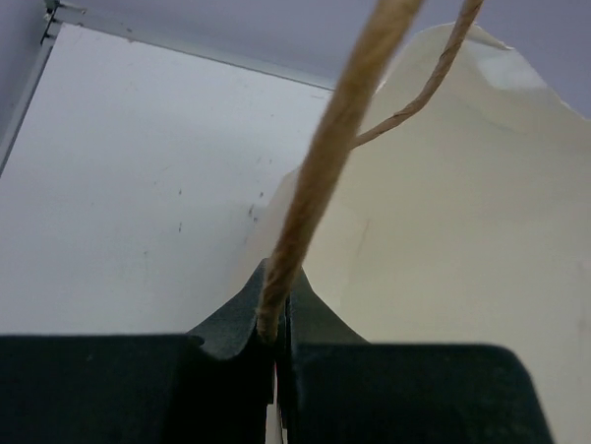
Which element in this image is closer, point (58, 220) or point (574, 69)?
point (58, 220)

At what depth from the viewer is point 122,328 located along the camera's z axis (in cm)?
42.8

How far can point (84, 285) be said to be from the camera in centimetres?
43.1

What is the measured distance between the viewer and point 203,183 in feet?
1.668

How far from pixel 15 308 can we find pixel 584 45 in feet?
2.629

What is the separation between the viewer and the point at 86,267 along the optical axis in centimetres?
43.9

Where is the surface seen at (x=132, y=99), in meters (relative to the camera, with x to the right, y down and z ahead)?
(-0.222, -0.166, 0.521)

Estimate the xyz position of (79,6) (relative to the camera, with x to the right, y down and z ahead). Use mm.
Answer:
(-314, -312, 553)

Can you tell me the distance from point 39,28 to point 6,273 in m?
0.344

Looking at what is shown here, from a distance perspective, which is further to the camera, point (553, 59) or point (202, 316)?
point (553, 59)

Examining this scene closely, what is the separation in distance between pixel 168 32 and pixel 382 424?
2.137 ft

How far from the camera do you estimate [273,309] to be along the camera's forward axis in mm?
93

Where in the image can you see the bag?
(470, 230)

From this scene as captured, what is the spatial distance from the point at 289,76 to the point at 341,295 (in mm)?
425

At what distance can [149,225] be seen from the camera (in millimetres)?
472

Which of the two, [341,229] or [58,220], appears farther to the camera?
[58,220]

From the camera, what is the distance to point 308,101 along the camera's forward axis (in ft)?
1.966

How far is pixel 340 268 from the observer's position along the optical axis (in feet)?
0.980
